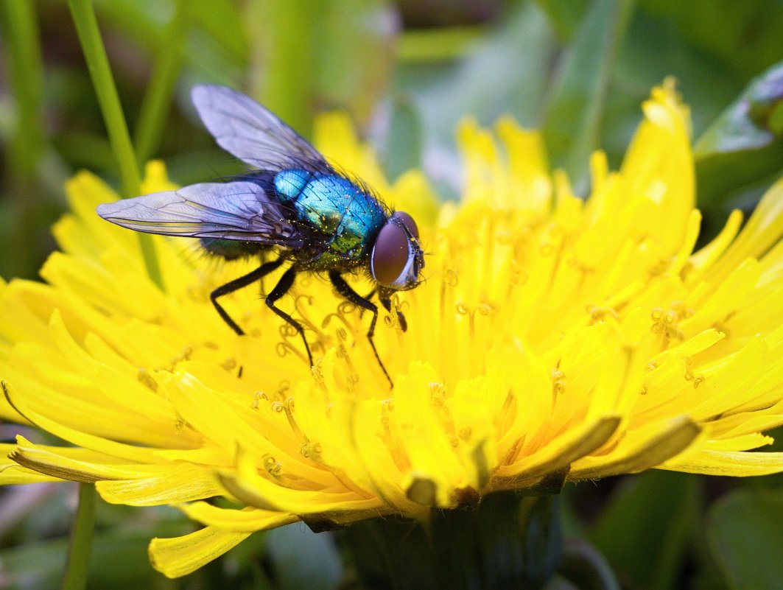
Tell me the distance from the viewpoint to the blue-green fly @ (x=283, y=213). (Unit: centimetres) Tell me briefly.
About 4.3cm.
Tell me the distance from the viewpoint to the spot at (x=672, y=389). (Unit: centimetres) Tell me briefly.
About 3.7cm.
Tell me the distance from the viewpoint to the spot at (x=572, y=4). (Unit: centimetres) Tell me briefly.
About 5.6cm.
